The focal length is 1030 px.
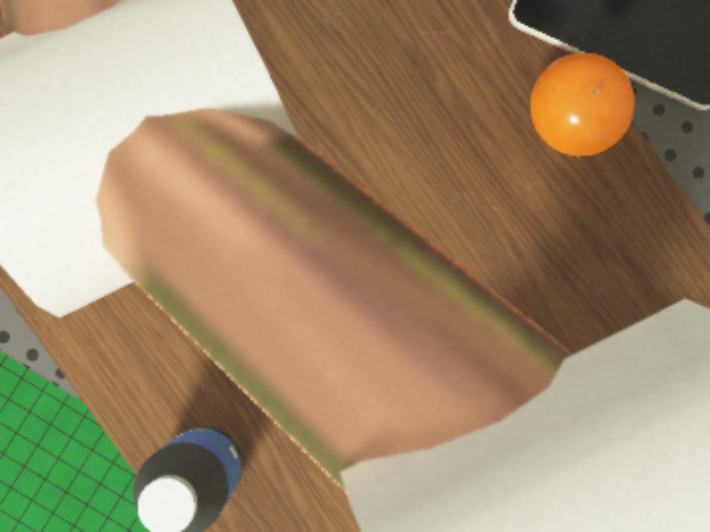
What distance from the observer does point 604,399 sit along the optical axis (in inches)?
9.33

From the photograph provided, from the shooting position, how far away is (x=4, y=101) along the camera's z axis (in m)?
0.313

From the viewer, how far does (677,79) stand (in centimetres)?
71.9

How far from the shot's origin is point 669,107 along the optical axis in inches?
28.71

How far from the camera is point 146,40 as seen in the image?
12.36 inches

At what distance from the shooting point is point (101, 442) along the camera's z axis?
1.560 m
